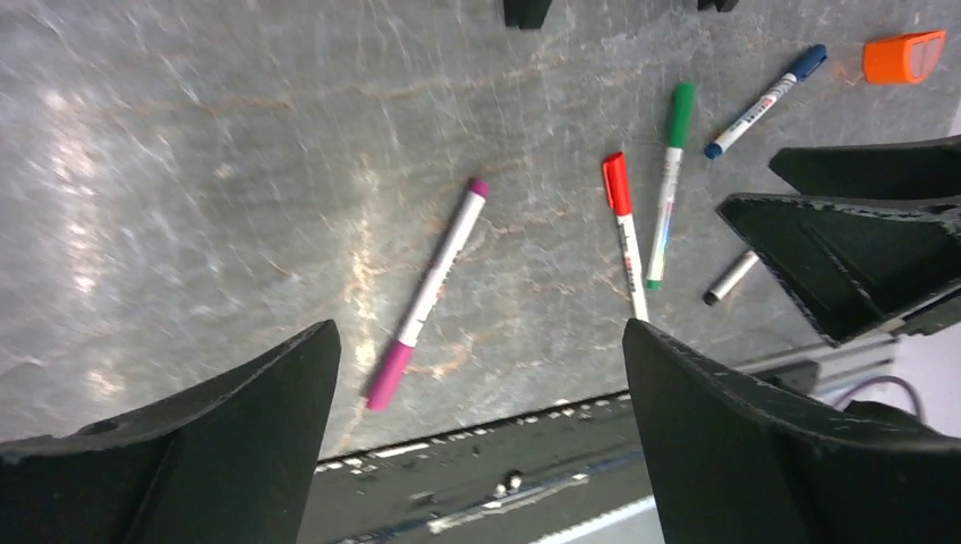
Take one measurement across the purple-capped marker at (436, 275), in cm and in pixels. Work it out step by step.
Physical size: about 14.2 cm
Edge pixels: (373, 409), (482, 180)
Size in the image = sqrt((482 - 373)^2 + (409 - 180)^2) = 254 px
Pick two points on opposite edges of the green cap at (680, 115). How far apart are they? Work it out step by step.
Physical size: about 4.3 cm
Edge pixels: (675, 146), (686, 82)
Size in the image = sqrt((686 - 675)^2 + (146 - 82)^2) = 65 px
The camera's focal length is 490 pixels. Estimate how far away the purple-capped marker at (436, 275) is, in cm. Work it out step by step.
Depth = focal length * physical size / size in the image = 490 * 14.2 / 254 = 27.4 cm
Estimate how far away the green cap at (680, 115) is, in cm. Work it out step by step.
Depth = focal length * physical size / size in the image = 490 * 4.3 / 65 = 32.4 cm
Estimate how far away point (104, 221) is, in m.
0.20
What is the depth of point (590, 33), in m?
0.29
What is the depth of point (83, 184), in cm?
19.4
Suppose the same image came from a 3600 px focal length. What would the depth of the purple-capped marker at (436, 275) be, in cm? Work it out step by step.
Depth = focal length * physical size / size in the image = 3600 * 14.2 / 254 = 201.3 cm
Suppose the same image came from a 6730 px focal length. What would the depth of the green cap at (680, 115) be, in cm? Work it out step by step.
Depth = focal length * physical size / size in the image = 6730 * 4.3 / 65 = 445.2 cm
